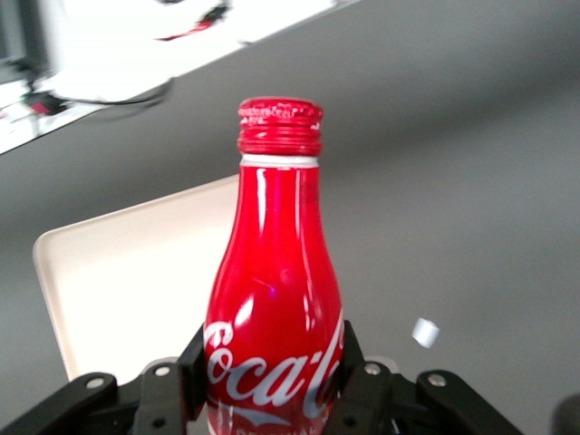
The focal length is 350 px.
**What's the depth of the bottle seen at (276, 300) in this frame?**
Roughly 11.1 cm.

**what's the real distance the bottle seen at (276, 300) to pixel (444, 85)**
Roughly 40.9 cm.

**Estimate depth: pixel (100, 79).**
Roughly 49.7 cm.

